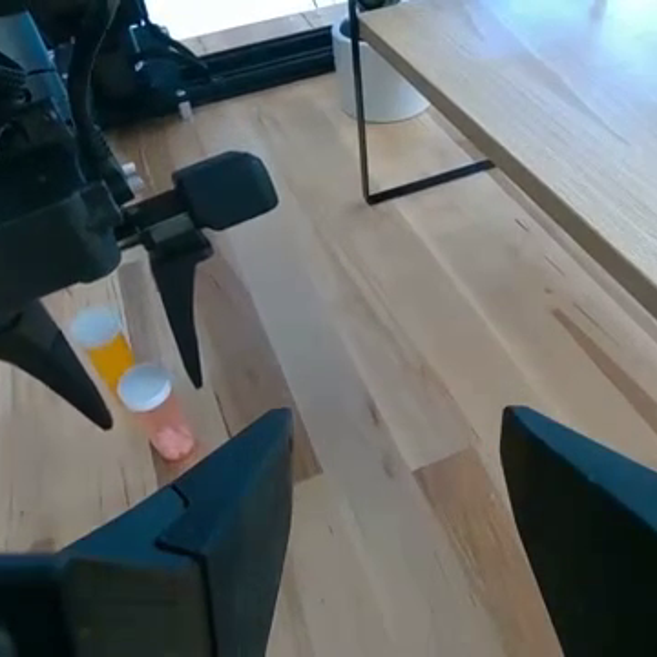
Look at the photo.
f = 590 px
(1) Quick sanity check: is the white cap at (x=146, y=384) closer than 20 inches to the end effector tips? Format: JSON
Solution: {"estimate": true}
